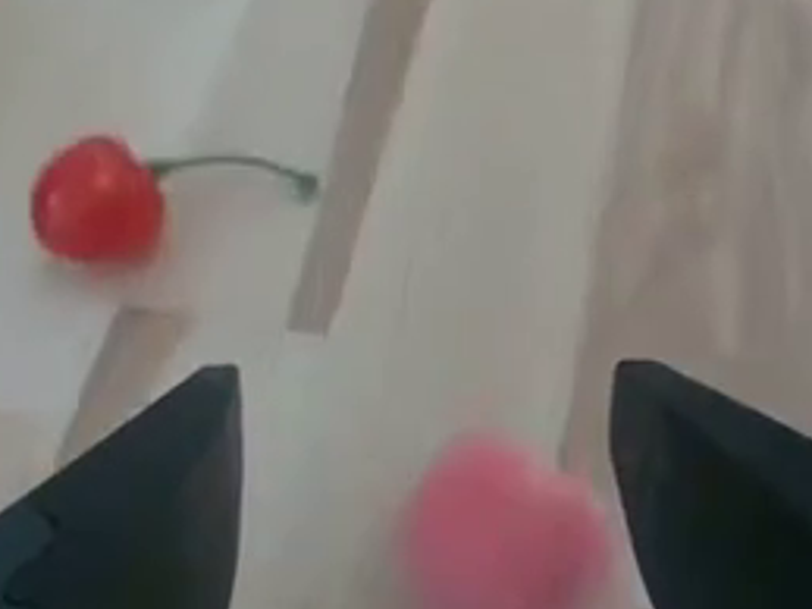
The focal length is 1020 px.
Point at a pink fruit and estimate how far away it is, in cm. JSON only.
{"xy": [506, 541], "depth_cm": 13.2}
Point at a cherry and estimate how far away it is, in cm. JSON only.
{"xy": [95, 199], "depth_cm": 19.0}
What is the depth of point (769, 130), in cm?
18.7
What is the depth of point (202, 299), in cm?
19.5
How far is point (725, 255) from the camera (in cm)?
17.5
